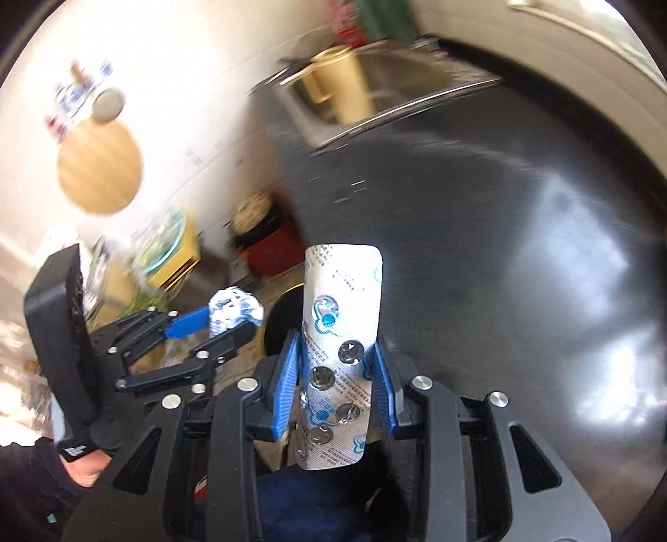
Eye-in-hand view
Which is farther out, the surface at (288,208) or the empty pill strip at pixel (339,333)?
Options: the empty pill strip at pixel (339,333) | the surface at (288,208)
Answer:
the surface at (288,208)
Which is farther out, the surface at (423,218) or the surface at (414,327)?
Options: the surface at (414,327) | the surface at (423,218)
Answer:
the surface at (423,218)
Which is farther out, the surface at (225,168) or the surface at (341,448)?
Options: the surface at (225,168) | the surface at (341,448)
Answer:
the surface at (225,168)
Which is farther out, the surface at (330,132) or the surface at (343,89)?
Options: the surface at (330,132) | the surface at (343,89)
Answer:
the surface at (343,89)
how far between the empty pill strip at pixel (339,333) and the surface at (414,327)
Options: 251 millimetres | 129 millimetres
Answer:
129 millimetres
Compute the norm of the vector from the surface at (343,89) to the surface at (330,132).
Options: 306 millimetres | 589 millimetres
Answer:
306 millimetres
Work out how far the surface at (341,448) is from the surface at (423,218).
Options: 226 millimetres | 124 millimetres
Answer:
226 millimetres
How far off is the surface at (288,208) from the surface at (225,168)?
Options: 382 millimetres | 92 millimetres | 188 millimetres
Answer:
382 millimetres
